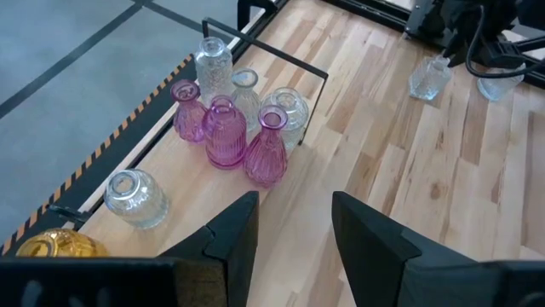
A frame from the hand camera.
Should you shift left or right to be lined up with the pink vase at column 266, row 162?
My answer: left.
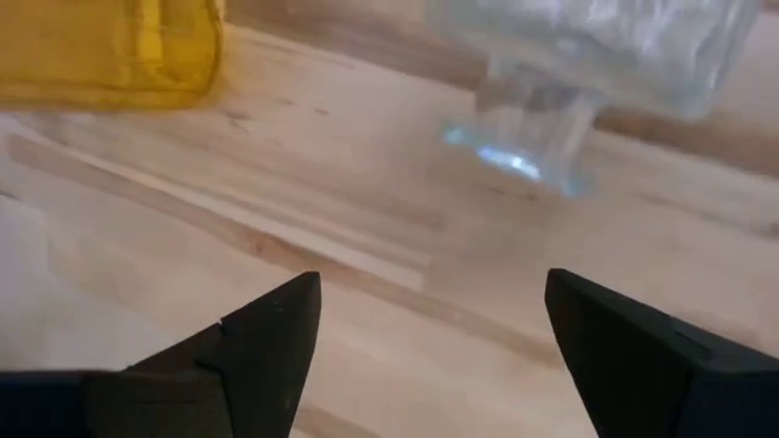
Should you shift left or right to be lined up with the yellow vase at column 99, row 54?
My answer: left.
